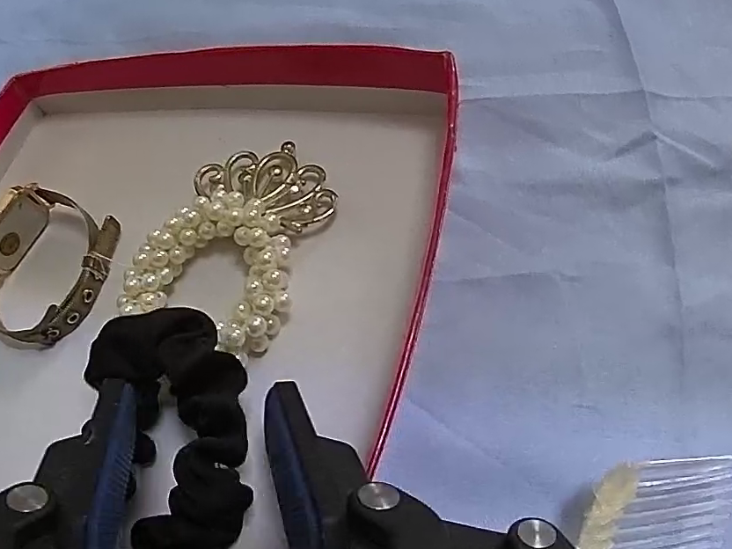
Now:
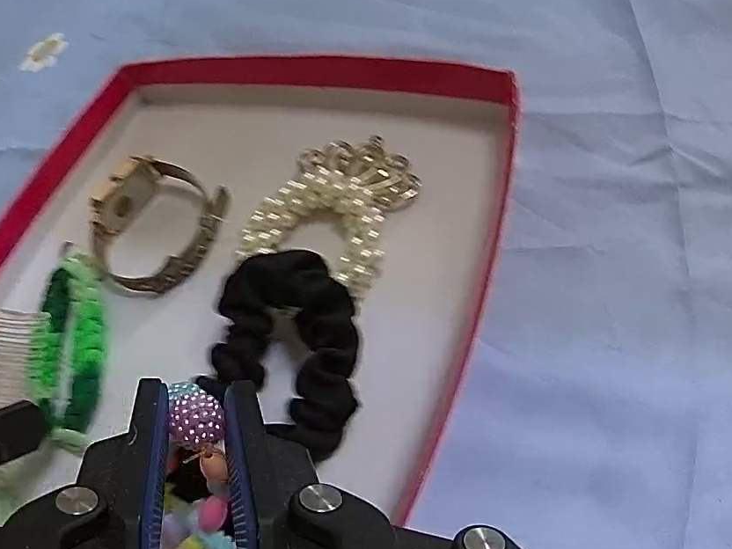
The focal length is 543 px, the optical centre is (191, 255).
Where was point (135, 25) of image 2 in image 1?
[38, 26]
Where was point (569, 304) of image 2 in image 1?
[528, 352]
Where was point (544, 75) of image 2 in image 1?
[496, 49]
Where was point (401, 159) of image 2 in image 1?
[316, 170]
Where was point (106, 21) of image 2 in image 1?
[11, 23]
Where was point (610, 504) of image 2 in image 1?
out of view
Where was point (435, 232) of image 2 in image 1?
[357, 263]
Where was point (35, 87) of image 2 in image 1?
out of view
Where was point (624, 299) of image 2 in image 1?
[599, 341]
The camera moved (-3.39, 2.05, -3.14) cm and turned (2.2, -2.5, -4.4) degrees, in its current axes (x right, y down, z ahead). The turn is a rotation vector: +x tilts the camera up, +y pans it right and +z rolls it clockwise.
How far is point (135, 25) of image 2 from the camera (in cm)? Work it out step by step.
Same point in image 1: (38, 26)
Lens distortion: too large to triangulate
Depth by eye ≈ 36.6 cm
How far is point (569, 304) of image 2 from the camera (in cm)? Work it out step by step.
Same point in image 1: (528, 352)
Lens distortion: too large to triangulate
Depth by eye ≈ 14.8 cm
